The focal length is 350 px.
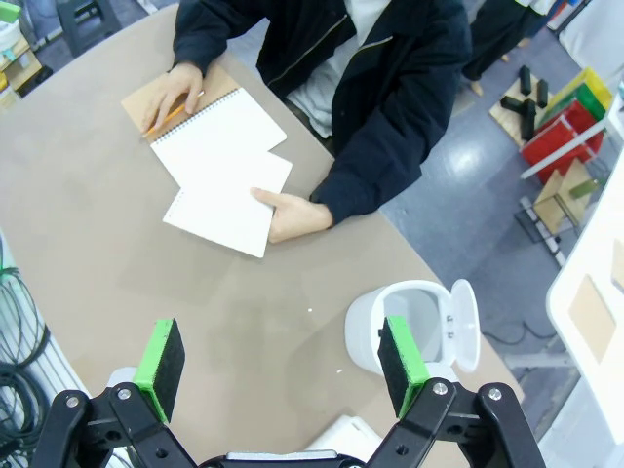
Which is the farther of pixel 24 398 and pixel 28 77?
pixel 28 77

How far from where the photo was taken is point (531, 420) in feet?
4.895

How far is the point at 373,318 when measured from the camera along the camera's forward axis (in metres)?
0.443

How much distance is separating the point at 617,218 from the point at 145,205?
1214 mm

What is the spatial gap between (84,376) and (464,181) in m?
1.813

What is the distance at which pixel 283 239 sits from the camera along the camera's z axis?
1.787ft

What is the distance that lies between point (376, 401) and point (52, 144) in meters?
0.777

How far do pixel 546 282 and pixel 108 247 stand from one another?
80.07 inches

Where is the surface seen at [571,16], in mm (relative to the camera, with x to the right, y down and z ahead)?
(2451, -2142, 2168)

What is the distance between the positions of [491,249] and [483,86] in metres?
1.118

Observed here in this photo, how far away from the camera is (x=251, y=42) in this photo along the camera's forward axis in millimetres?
1706

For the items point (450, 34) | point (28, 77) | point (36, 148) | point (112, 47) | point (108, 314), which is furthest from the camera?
point (28, 77)

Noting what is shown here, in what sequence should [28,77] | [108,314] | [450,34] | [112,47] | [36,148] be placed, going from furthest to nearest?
[28,77], [112,47], [36,148], [108,314], [450,34]

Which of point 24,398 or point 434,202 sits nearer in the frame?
point 24,398

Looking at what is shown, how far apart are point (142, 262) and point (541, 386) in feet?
6.590

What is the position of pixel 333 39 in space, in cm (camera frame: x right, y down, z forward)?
(3.9, -36.9, 57.2)

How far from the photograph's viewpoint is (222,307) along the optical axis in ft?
1.778

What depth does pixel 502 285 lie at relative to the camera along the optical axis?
1630mm

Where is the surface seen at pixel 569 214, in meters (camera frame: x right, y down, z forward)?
(1.253, -0.134, 1.404)

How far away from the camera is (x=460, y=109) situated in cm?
187.7

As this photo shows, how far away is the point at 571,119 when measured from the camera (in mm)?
1603

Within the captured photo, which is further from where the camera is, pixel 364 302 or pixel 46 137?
pixel 46 137

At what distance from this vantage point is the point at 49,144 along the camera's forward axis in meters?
0.551
